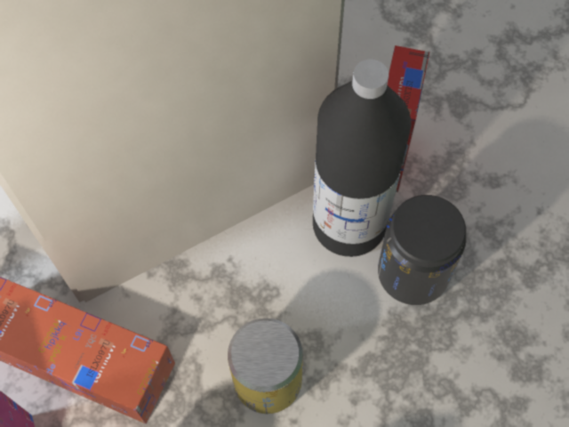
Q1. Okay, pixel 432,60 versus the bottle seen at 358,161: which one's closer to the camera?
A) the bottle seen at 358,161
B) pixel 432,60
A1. A

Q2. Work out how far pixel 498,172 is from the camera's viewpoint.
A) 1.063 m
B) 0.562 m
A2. A

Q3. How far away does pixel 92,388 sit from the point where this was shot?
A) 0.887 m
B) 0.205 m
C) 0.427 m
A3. A

